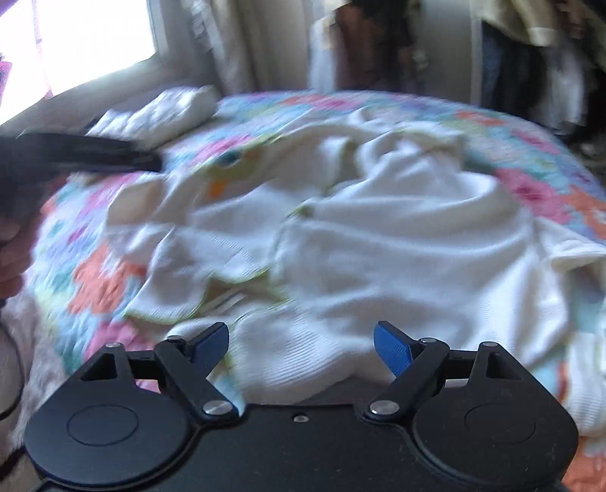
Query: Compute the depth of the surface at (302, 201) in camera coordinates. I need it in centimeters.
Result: about 34.0 centimeters
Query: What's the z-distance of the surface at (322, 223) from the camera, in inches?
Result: about 12.1 inches
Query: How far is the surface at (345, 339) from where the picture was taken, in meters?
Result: about 0.206 meters
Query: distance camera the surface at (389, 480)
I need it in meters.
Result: about 0.037 meters
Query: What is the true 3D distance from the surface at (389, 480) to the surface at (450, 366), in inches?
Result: about 2.2 inches
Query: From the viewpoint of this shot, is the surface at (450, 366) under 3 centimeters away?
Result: no
